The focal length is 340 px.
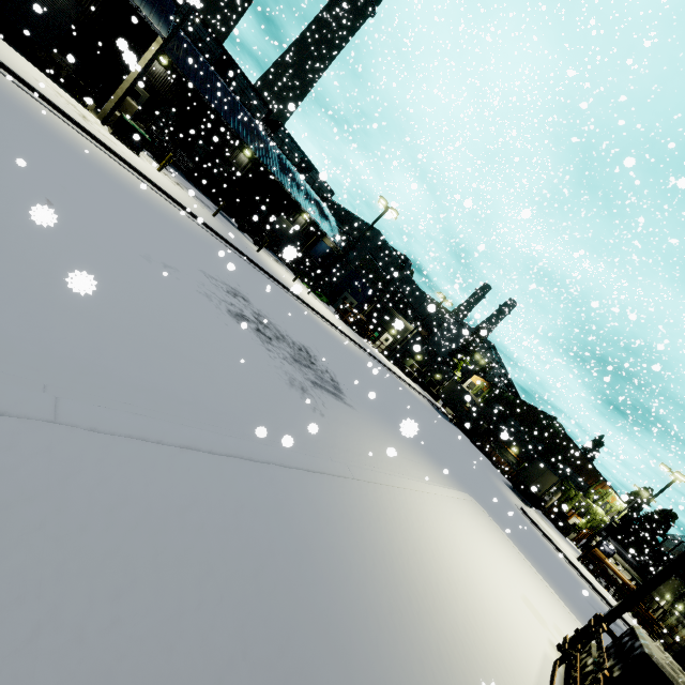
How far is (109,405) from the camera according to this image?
3748mm

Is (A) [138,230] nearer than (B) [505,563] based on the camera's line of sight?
Yes

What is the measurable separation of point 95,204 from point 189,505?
8.50 metres

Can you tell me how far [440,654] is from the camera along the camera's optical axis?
4.42 meters

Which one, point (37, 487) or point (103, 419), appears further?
point (103, 419)

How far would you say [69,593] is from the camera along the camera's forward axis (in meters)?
2.09

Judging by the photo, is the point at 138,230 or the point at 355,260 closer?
the point at 138,230

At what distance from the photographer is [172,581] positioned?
260 centimetres

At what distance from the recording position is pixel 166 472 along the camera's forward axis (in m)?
3.35

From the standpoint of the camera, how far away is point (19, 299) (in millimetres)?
4066

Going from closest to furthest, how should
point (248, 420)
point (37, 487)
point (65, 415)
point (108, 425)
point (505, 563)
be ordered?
point (37, 487) → point (65, 415) → point (108, 425) → point (248, 420) → point (505, 563)

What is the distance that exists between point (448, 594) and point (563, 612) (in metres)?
8.40

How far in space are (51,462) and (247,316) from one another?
8589 millimetres

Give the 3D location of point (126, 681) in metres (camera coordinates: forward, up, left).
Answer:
(1.98, -1.96, 1.25)

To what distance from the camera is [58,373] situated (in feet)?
12.0

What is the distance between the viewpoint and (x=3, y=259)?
4398 mm

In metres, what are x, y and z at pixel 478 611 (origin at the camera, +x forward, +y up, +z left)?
(6.25, -4.91, -2.49)

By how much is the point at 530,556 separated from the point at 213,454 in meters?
17.3

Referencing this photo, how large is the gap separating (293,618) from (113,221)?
933 centimetres

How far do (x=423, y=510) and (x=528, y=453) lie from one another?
47.2 meters

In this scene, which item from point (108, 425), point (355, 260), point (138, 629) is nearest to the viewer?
point (138, 629)

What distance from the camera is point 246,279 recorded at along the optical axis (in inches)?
610

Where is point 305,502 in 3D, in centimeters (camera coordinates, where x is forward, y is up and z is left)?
(475, -222, 51)
